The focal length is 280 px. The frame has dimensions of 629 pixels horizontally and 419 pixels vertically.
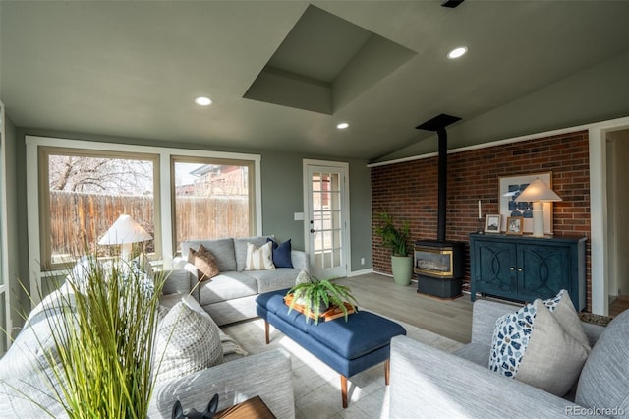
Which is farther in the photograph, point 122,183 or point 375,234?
point 375,234

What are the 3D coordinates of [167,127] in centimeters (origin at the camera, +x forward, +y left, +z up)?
(336, 174, 97)

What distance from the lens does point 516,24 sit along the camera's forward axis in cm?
233

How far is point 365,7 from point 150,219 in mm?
3331

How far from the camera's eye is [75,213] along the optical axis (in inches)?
126

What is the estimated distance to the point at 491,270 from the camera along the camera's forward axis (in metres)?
3.51

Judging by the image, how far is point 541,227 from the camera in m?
3.22

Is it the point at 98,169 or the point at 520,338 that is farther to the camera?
the point at 98,169

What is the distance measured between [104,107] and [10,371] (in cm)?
262

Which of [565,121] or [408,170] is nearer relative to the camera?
[565,121]

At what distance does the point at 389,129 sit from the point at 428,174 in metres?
1.05

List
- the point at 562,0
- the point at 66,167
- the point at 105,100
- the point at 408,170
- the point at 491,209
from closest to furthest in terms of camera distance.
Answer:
the point at 562,0 < the point at 105,100 < the point at 66,167 < the point at 491,209 < the point at 408,170

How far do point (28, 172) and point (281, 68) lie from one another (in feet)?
9.36

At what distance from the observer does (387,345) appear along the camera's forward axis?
186 centimetres

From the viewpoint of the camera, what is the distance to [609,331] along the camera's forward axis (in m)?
1.03

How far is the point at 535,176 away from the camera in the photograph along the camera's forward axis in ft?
11.5

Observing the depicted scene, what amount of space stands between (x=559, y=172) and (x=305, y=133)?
3.15 meters

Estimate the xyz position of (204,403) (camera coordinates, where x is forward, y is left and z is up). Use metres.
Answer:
(1.12, 0.43, -0.77)

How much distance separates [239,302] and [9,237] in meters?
2.17

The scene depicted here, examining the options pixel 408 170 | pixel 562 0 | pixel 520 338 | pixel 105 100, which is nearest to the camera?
pixel 520 338

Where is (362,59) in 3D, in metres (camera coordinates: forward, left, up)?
(3.09, -0.52, 1.63)

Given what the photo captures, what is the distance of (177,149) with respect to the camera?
3771 millimetres

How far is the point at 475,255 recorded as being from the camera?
3672 mm
